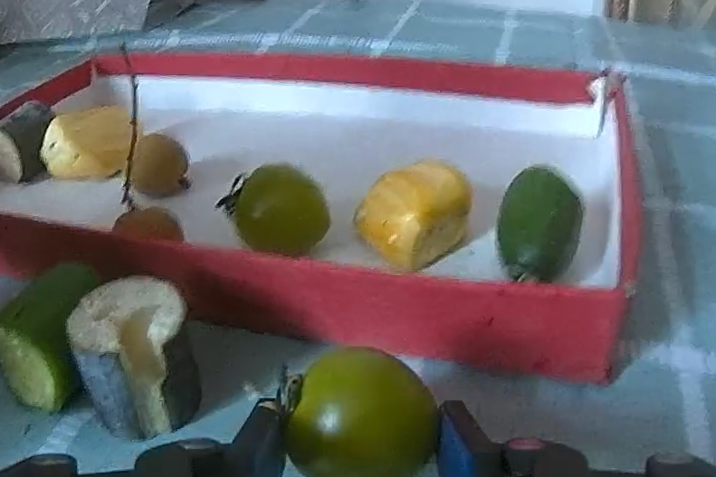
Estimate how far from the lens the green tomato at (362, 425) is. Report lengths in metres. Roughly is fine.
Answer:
around 0.13 metres
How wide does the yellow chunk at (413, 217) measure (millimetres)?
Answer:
around 43 millimetres
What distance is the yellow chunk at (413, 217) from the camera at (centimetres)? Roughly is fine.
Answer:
around 24 centimetres
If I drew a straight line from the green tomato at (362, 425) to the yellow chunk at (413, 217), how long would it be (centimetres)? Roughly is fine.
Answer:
around 12 centimetres
